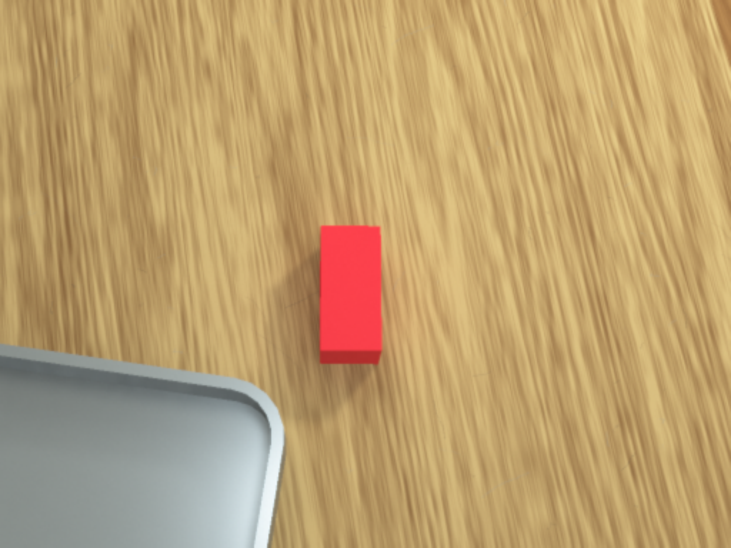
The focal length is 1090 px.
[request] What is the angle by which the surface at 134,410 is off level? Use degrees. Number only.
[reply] 0
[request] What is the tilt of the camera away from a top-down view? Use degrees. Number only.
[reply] 16
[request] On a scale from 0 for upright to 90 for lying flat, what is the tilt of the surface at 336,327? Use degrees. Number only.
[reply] 90
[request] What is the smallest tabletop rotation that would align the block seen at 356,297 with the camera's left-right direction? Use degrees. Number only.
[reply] 90
